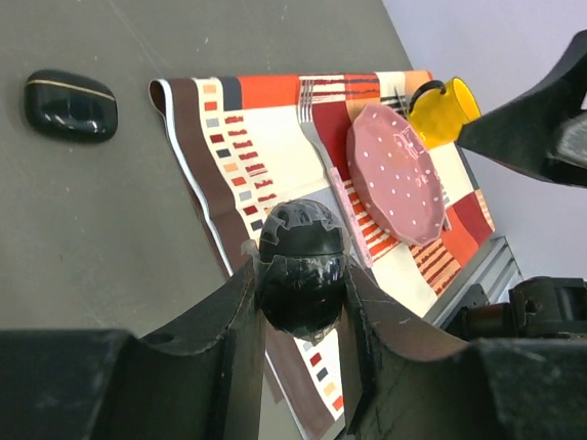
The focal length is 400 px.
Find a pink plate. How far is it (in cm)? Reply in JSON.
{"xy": [397, 185], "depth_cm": 52.7}
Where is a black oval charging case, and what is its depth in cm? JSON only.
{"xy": [70, 105], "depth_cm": 24.5}
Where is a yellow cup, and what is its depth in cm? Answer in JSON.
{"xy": [441, 107], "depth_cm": 58.5}
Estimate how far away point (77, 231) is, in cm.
24.6
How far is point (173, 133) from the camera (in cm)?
31.6
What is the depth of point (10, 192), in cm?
22.8
